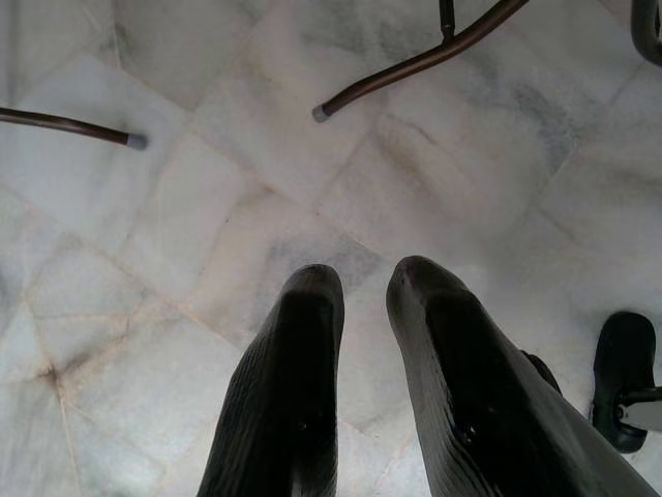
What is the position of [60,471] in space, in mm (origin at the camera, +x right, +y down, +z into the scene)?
(-481, 387, 727)

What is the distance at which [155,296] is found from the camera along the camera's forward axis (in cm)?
73.2

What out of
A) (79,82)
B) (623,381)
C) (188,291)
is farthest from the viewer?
(79,82)

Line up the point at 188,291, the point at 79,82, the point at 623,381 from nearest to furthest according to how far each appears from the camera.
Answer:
the point at 623,381 < the point at 188,291 < the point at 79,82

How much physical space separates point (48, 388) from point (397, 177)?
719 millimetres

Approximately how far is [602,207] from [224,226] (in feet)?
2.013

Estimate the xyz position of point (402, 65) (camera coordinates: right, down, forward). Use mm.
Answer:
(95, -261, 594)

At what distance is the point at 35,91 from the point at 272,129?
52.1cm

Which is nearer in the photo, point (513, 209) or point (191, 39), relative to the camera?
point (513, 209)

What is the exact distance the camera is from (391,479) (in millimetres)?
654

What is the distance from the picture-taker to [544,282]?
651 millimetres

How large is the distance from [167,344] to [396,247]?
42.6 centimetres

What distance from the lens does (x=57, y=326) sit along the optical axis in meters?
0.752

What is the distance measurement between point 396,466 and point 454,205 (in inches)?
16.63

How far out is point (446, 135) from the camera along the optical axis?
0.691 metres

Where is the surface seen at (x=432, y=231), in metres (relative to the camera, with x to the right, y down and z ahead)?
(0.157, -0.029, 0.679)

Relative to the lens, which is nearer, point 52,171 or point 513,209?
point 513,209

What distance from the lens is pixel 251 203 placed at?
722 mm

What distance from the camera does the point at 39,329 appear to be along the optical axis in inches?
29.77

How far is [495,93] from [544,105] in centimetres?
7.9

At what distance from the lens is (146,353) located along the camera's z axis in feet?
2.379

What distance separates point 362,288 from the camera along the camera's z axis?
684 mm

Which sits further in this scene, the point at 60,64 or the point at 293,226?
the point at 60,64
